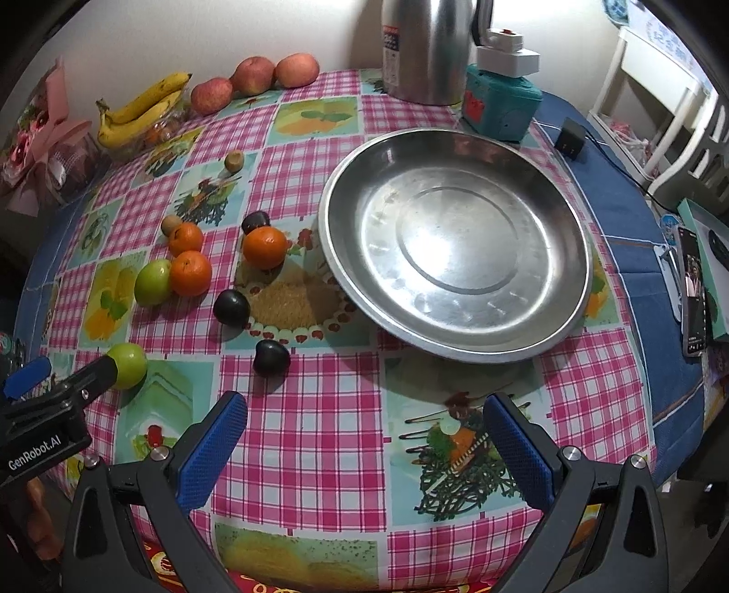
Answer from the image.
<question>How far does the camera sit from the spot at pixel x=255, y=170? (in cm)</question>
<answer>26.8cm.</answer>
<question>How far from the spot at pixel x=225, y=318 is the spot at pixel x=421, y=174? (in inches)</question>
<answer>8.7in.</answer>
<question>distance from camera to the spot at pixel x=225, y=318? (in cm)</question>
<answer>19.1cm.</answer>
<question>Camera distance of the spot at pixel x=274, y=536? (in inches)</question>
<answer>5.3in.</answer>
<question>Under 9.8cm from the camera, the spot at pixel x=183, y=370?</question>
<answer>No.</answer>
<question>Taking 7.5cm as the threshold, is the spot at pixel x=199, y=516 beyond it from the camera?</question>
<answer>Yes.</answer>
